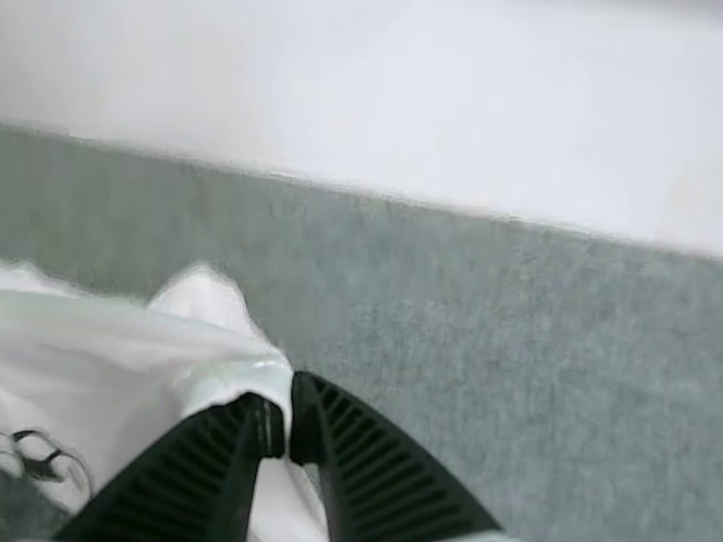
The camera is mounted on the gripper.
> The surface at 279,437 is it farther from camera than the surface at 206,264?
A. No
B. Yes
A
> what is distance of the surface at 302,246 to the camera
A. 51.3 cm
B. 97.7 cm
A
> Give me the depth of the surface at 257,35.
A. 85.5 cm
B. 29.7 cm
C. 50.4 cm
C
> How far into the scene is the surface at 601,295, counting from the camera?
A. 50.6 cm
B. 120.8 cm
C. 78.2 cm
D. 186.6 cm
A
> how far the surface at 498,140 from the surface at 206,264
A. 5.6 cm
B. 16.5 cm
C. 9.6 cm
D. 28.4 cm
D
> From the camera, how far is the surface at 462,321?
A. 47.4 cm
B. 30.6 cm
A
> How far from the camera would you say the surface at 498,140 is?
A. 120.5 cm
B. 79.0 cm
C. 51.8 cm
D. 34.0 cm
C
